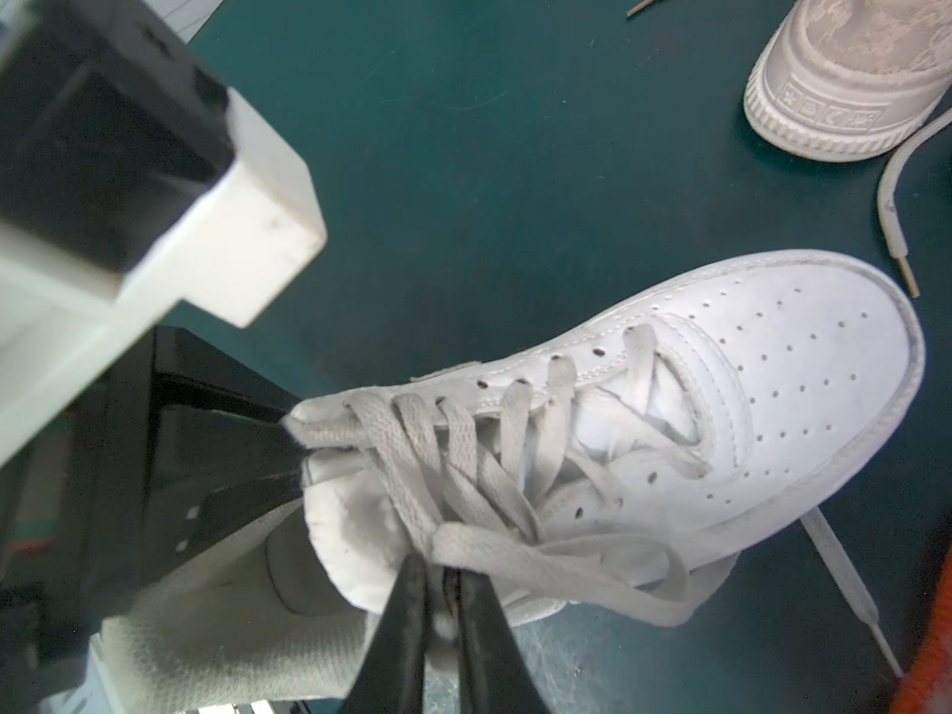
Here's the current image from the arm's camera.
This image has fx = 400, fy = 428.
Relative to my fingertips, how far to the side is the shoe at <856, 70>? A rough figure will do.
Right: 19 centimetres
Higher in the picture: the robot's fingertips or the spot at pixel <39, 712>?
The robot's fingertips
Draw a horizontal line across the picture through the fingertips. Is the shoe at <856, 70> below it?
No
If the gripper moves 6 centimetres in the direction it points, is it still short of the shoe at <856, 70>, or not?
Yes
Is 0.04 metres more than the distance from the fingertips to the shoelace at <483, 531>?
Yes
